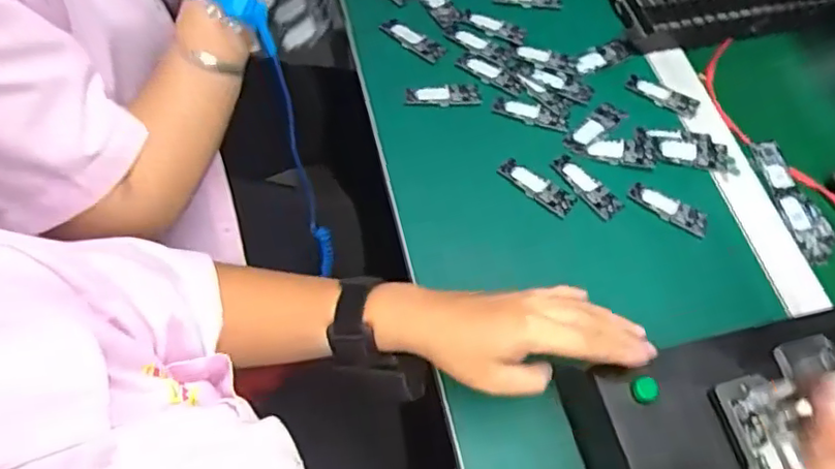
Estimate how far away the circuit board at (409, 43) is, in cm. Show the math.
Edge pixels: (382, 22), (441, 57)
Actual span ≈ 6.9 cm
Span in the image = √((441 - 382)² + (57 - 22)²) = 69 px
Focal length ≈ 620 px
Depth = focal length · actual span / span in the image = 620 · 6.9 / 69 = 62.0 cm
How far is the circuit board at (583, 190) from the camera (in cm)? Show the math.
Edge pixels: (557, 158), (615, 213)
Actual span ≈ 7.1 cm
Span in the image = √((615 - 557)² + (213 - 158)²) = 80 px
Depth = focal length · actual span / span in the image = 620 · 7.1 / 80 = 55.0 cm
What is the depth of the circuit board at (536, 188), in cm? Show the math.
Edge pixels: (501, 165), (570, 209)
Actual span ≈ 7.3 cm
Span in the image = √((570 - 501)² + (209 - 165)²) = 82 px
Depth = focal length · actual span / span in the image = 620 · 7.3 / 82 = 55.2 cm
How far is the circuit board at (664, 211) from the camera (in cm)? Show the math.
Edge pixels: (629, 189), (706, 230)
Actual span ≈ 7.7 cm
Span in the image = √((706 - 629)² + (230 - 189)²) = 87 px
Depth = focal length · actual span / span in the image = 620 · 7.7 / 87 = 54.9 cm
